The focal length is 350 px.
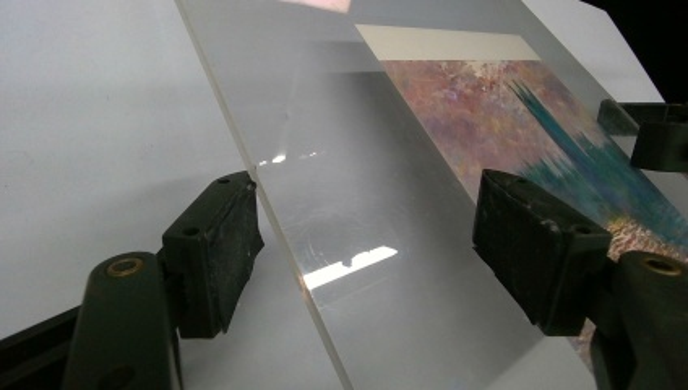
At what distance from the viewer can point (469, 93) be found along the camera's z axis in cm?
15.4

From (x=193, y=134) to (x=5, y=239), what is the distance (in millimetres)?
60

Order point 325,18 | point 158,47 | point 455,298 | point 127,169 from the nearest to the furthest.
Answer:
point 127,169 < point 158,47 < point 455,298 < point 325,18

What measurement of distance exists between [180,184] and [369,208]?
0.074 m

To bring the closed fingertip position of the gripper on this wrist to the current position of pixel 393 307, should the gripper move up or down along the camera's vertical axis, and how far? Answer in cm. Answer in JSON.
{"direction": "down", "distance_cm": 4.2}

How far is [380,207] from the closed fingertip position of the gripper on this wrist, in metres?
0.043

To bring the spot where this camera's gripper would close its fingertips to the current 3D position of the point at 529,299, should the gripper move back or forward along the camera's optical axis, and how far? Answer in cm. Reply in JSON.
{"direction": "back", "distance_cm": 2.9}

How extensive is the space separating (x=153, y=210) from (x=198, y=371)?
2.00 inches

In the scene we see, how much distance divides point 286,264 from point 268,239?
11mm

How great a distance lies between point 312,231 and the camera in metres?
0.135

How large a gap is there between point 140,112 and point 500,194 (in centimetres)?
11.8

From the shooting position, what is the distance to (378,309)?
13.6 cm

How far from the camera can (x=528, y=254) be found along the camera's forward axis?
8.1 centimetres

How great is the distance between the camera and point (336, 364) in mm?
121

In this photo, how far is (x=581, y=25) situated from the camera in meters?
0.368

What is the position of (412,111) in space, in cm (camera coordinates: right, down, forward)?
(2.6, -3.1, 13.1)

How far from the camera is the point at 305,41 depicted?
0.169 m

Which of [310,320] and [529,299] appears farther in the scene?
[310,320]

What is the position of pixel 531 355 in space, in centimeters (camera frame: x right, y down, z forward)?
(8.7, 7.4, 16.2)

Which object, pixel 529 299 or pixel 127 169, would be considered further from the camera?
pixel 127 169

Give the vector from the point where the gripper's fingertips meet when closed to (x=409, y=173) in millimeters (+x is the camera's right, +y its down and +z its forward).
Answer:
(21, -13, 57)

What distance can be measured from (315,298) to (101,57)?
0.370ft

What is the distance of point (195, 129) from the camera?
12.8 cm

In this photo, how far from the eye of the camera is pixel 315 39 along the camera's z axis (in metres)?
0.173

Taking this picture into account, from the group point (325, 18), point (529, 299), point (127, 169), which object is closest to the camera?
point (529, 299)

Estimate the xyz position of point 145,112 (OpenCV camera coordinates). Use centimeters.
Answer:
(-6.9, -2.9, 12.2)
